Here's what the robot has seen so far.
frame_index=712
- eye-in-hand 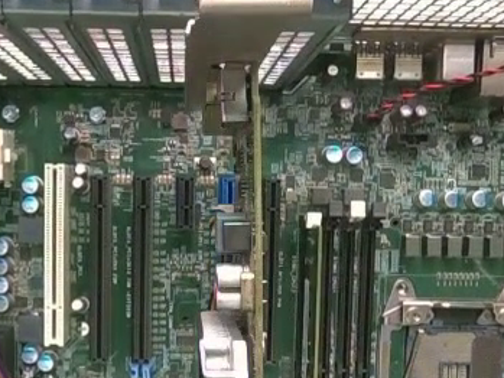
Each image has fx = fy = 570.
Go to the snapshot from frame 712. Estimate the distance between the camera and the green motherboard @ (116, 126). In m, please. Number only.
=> 0.275
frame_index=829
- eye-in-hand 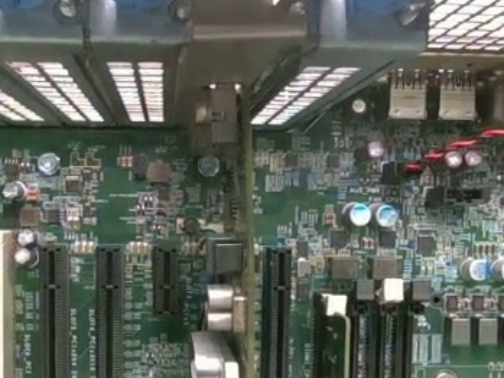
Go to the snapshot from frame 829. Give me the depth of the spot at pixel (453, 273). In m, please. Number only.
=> 0.225
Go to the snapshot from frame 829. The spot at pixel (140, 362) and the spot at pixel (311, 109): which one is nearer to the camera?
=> spot at pixel (311, 109)
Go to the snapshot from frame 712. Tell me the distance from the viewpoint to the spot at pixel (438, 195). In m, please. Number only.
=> 0.291
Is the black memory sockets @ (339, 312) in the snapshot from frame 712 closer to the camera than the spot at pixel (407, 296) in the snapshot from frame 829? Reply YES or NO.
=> NO
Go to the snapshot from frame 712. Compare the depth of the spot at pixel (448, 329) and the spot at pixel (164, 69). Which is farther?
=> spot at pixel (448, 329)
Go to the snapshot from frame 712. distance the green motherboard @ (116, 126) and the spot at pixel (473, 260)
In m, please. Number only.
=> 0.189
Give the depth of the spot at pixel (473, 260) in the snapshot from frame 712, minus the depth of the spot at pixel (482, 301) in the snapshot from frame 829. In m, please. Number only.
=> 0.068
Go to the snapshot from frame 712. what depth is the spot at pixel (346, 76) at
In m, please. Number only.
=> 0.286
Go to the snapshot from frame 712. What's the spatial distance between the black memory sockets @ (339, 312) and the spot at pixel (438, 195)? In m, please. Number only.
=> 0.075
